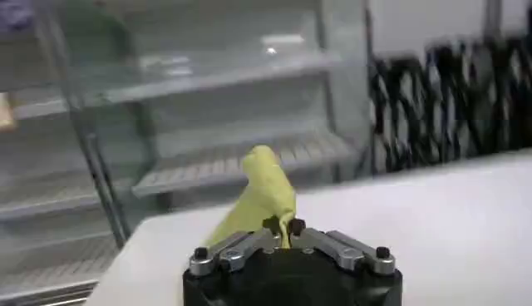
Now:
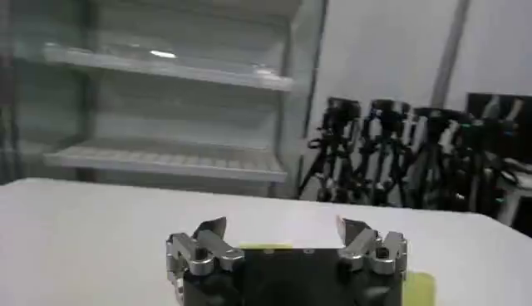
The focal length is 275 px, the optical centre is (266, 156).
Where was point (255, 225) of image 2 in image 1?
[374, 214]
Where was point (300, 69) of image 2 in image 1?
[345, 38]
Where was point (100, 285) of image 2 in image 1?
out of view
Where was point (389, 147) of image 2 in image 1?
[450, 92]
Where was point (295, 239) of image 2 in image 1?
[421, 219]
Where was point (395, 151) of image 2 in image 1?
[458, 95]
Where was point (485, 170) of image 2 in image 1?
out of view
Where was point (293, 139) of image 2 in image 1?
[355, 112]
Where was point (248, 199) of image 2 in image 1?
[349, 188]
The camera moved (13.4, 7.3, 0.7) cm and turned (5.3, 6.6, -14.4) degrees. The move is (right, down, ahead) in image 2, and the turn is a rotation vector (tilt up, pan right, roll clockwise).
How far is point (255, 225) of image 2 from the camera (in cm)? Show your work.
Same point in image 1: (374, 214)
Lens distortion: small
Without the rotation = (374, 214) rotated by (-5.3, -6.6, 14.4) degrees = (321, 260)
Disparity in x = 321 − 255 = 66 px
Pixels from centre = 321 − 266 = 55 px
Depth = (focal length × move right − pixels from centre × move ahead) ÷ disparity = (275 × 13.4 − 55 × 0.7) ÷ 66 = (3685 − 38.5) ÷ 66 = 3646.5 ÷ 66 = 55.2 cm
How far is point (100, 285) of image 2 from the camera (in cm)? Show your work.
Same point in image 1: out of view, so can't triangulate
Depth ≈ 34.9 cm
